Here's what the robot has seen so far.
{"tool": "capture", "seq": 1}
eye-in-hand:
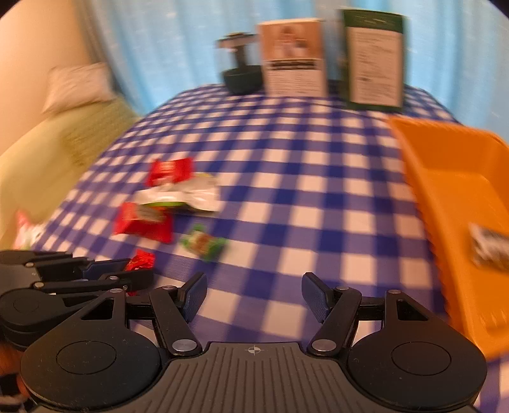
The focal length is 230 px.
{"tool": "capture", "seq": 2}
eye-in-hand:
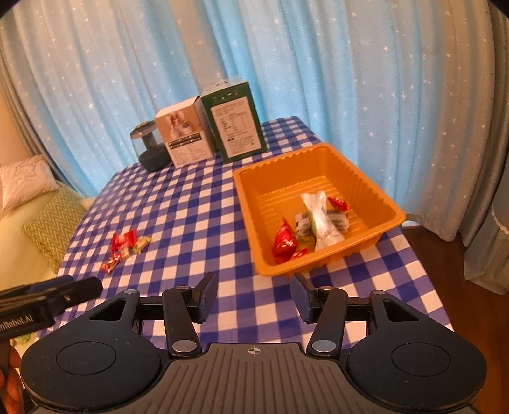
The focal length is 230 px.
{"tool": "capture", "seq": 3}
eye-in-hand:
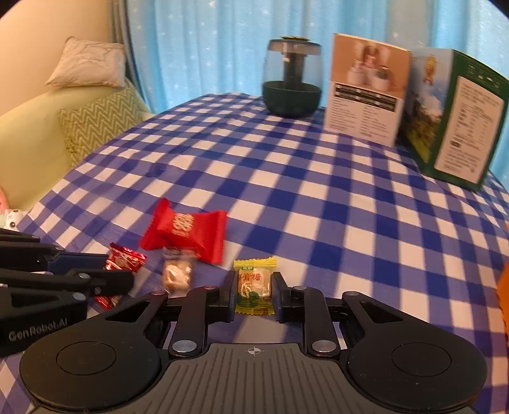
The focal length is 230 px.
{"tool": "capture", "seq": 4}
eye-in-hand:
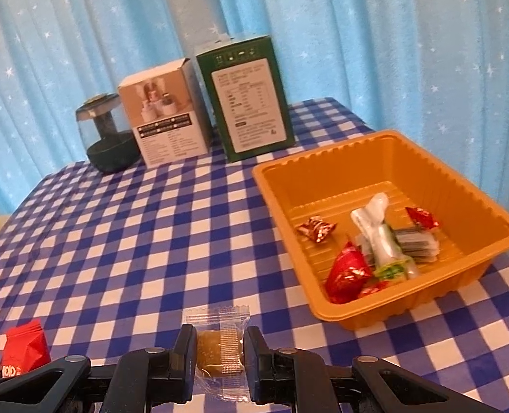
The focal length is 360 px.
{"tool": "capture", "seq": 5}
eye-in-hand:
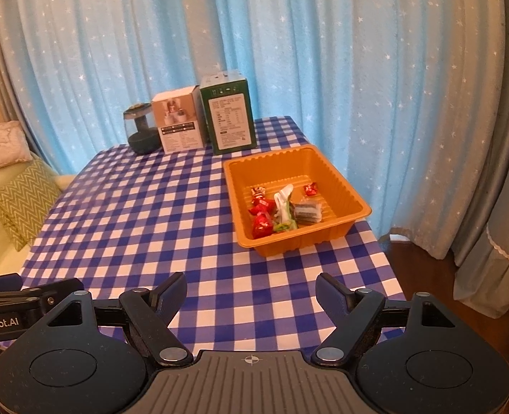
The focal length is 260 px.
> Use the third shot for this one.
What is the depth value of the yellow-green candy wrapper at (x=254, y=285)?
13.1 cm
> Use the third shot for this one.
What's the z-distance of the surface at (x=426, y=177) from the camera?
27.8 cm
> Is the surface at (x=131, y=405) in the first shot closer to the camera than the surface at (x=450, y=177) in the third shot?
yes
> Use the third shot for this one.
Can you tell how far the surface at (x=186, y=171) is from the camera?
27.7 cm
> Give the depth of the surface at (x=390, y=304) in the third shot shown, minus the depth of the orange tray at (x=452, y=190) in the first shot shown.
-6.8 cm
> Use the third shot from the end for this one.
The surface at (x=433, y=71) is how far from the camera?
22.2 cm
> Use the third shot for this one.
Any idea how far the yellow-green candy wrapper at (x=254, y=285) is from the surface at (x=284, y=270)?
5.1 cm
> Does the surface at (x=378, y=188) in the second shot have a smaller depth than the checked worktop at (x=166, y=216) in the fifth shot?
yes
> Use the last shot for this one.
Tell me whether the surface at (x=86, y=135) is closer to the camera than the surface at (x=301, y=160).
no
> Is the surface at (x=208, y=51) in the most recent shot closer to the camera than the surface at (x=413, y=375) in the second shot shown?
no
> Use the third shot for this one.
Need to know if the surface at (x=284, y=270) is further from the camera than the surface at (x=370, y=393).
yes
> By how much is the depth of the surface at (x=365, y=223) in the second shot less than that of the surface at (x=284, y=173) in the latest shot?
23.8 cm
